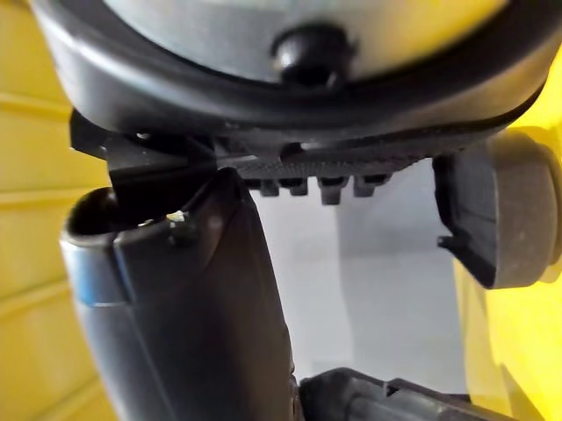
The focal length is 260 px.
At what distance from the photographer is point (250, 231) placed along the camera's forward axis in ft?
0.25

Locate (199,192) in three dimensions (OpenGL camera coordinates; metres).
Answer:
(-0.022, 0.005, -0.066)

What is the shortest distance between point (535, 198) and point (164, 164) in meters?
0.21

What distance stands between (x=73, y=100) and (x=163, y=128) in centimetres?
2.2

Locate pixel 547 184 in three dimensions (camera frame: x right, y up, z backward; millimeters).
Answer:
(161, 18, -163)

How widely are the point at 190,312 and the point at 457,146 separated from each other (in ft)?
0.25

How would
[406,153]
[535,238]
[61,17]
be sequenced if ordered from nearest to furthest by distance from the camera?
[61,17] → [406,153] → [535,238]

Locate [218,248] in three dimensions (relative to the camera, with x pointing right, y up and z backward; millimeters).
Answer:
(-16, -8, -62)

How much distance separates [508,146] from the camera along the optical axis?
172mm

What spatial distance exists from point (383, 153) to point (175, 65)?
0.182ft

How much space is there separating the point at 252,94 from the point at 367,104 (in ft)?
0.08

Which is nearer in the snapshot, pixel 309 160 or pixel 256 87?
pixel 256 87

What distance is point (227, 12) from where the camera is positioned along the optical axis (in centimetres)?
4.6

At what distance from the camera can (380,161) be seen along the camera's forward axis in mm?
83

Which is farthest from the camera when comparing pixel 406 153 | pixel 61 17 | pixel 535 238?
pixel 535 238

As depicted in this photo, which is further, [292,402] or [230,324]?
[292,402]

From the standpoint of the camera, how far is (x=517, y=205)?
0.567 ft

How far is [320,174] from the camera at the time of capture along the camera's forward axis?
98mm

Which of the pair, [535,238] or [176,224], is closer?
[176,224]

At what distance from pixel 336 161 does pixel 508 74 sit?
43 mm

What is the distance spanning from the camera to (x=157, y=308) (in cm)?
5.6

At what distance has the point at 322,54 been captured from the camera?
51 mm

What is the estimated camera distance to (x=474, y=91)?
0.06 meters
